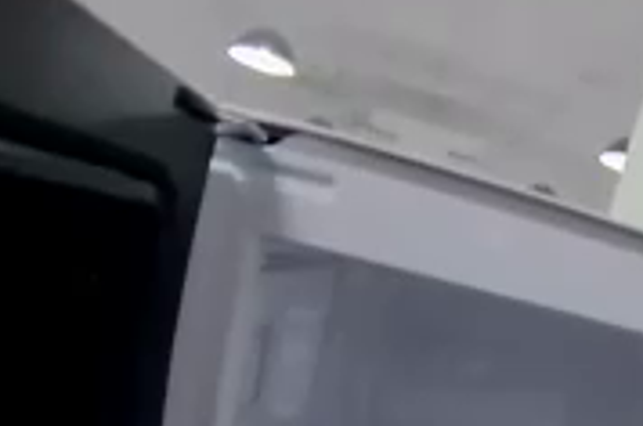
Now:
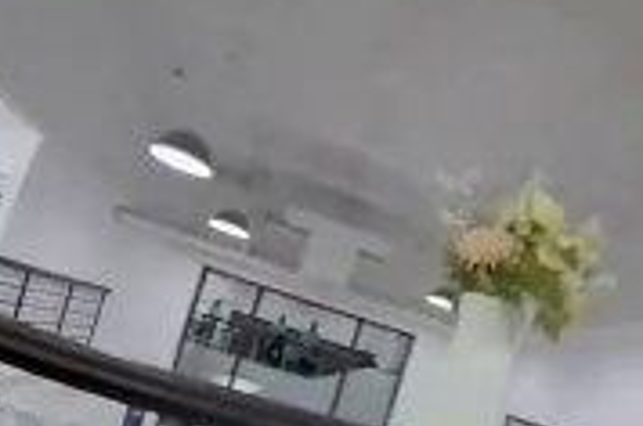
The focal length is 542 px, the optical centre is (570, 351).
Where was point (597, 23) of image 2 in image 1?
out of view
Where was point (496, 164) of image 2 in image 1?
[591, 46]
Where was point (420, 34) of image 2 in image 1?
out of view
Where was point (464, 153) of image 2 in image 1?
[556, 36]
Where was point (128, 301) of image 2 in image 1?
hidden
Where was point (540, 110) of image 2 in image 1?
out of view
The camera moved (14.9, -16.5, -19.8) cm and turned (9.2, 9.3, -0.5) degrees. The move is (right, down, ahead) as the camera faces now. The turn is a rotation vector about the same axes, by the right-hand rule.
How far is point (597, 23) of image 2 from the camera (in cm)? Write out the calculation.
Match in image 1: out of view, so can't triangulate
Depth ≈ 305.5 cm
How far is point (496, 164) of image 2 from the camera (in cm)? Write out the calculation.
Match in image 1: (591, 46)
Lens distortion: too large to triangulate
Depth ≈ 475.5 cm
